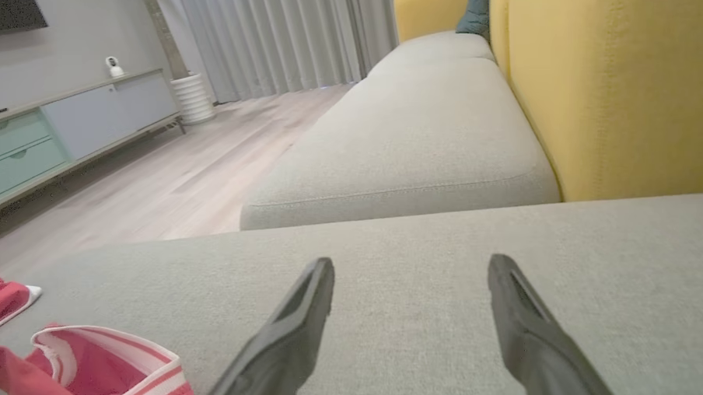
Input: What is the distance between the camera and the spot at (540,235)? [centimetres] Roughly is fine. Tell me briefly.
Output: The spot at (540,235) lies at roughly 34 cm from the camera.
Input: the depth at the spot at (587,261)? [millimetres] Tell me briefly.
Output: The z-distance from the camera to the spot at (587,261) is 287 mm.
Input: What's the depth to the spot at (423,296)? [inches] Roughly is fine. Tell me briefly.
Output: The spot at (423,296) has a depth from the camera of 12 in.
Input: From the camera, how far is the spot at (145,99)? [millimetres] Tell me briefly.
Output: The spot at (145,99) is at a depth of 2947 mm.
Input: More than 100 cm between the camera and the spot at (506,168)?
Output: Nope
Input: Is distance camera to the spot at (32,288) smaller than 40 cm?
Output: Nope
